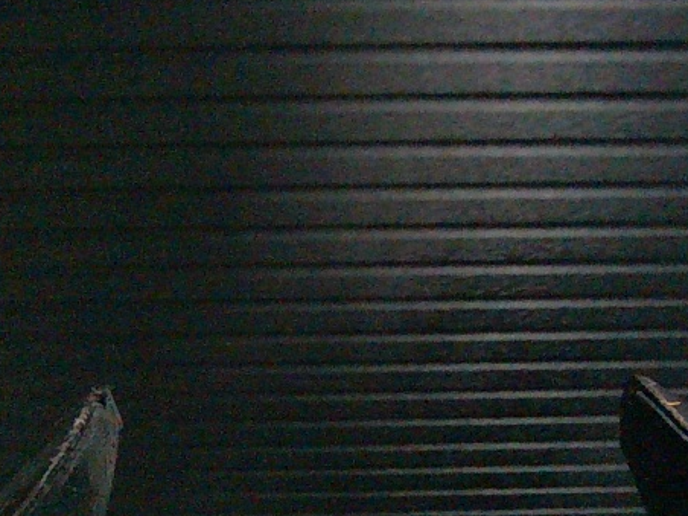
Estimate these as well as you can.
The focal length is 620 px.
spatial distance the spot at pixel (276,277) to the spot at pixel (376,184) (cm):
7
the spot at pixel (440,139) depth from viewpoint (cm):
29
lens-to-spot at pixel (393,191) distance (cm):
29
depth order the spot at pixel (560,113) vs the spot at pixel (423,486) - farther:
spot at pixel (423,486)
